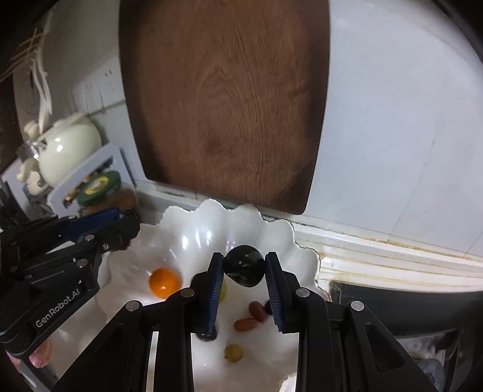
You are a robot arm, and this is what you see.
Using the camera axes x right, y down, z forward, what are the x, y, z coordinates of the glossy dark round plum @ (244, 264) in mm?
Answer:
(0, 37, 114)
